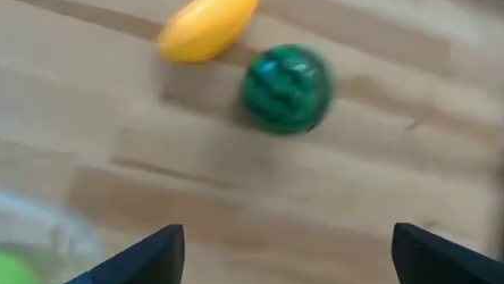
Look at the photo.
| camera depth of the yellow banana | 10 inches. |
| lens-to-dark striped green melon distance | 10 inches. |
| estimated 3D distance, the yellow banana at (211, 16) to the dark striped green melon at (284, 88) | 3 inches. |
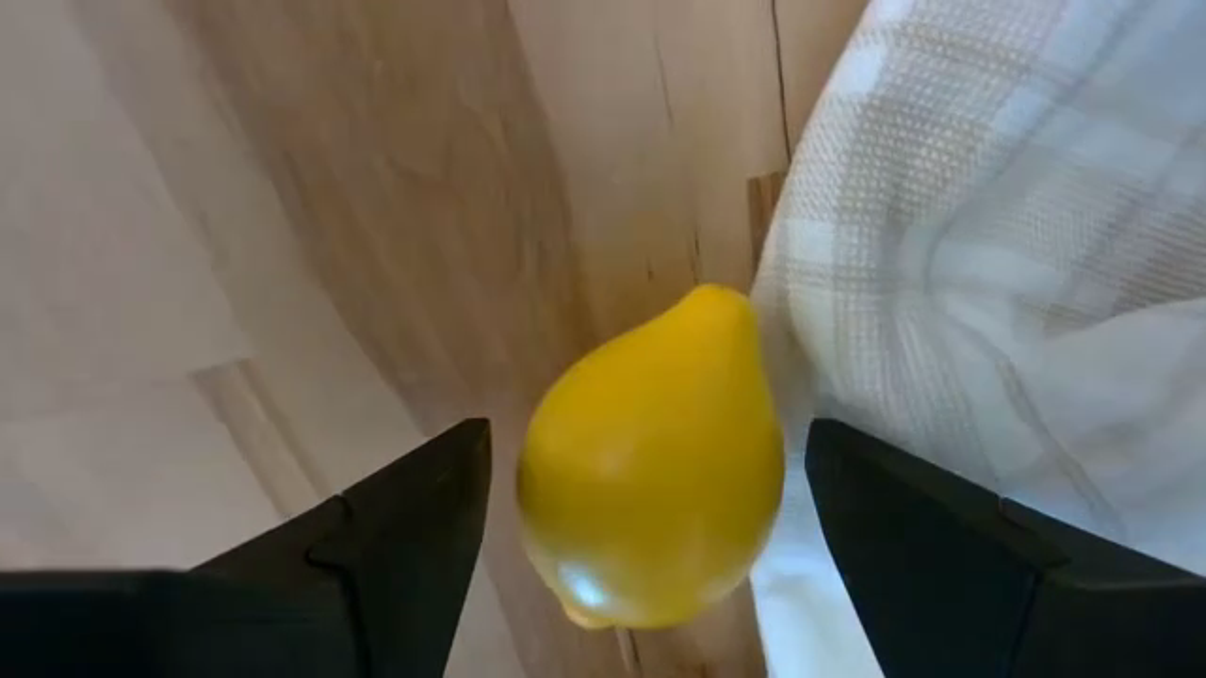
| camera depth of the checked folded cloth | 4 inches. |
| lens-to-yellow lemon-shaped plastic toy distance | 4 inches. |
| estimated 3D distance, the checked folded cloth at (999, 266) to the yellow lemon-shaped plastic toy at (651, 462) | 3 inches. |
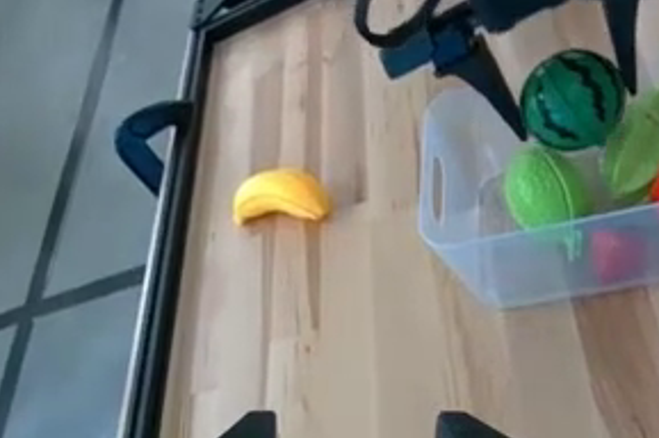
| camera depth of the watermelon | 17 inches. |
